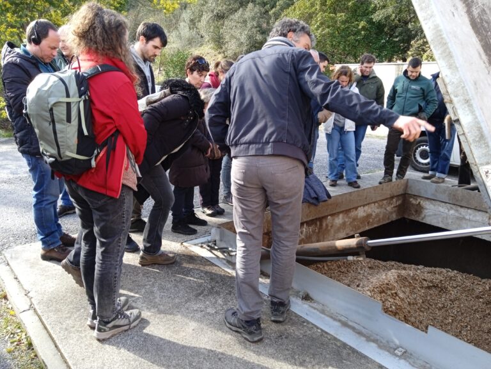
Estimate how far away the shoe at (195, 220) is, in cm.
403.4
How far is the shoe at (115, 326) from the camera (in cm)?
227.3
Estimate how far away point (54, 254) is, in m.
2.996
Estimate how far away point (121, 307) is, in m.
2.245
